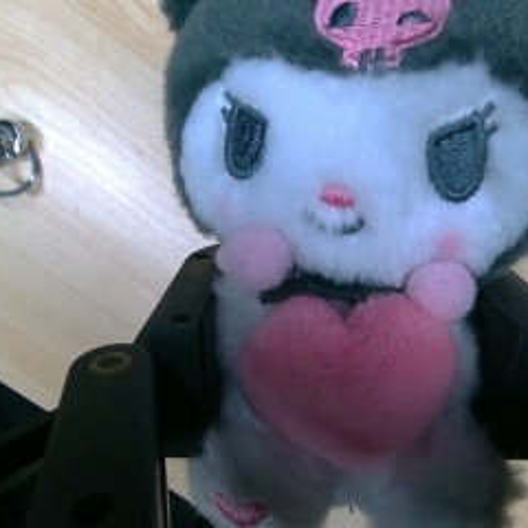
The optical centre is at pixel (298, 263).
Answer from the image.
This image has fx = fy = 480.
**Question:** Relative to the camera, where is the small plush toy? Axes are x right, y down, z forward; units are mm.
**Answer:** (13, -19, 67)

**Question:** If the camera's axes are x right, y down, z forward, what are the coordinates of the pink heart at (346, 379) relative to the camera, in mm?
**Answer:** (7, 17, 72)

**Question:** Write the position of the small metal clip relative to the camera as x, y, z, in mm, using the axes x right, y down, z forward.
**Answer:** (-134, -56, 218)

